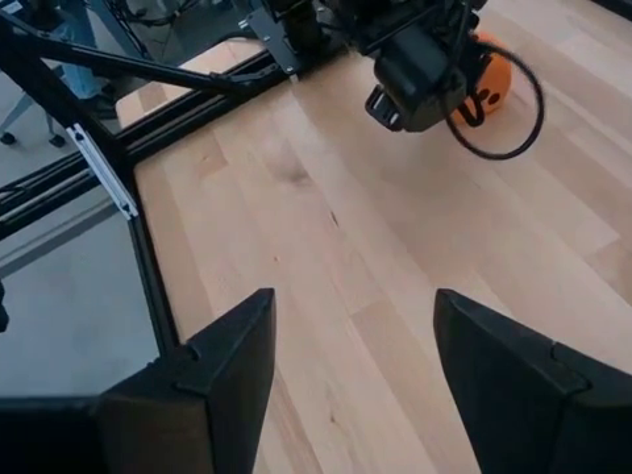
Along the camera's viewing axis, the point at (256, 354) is 8.4 cm out.
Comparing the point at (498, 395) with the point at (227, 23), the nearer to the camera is the point at (498, 395).
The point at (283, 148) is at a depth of 62.0 cm.
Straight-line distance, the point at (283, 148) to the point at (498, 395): 57.1 cm.
